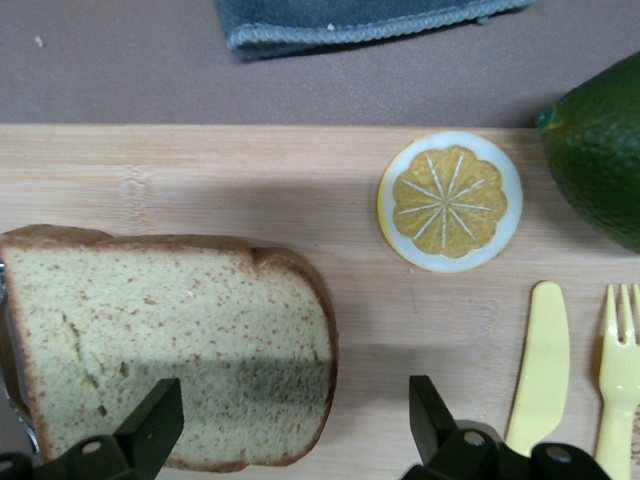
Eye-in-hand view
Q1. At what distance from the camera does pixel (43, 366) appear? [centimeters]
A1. ~17.6 cm

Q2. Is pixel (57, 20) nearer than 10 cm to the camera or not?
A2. no

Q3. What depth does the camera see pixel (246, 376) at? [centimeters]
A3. ~17.0 cm

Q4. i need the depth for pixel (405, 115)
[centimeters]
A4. ~16.6 cm

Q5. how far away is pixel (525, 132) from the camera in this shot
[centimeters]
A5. ~15.3 cm

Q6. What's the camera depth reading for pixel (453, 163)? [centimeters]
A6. ~15.5 cm

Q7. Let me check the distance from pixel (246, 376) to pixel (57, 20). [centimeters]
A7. ~17.5 cm

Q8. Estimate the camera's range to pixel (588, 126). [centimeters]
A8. ~11.2 cm

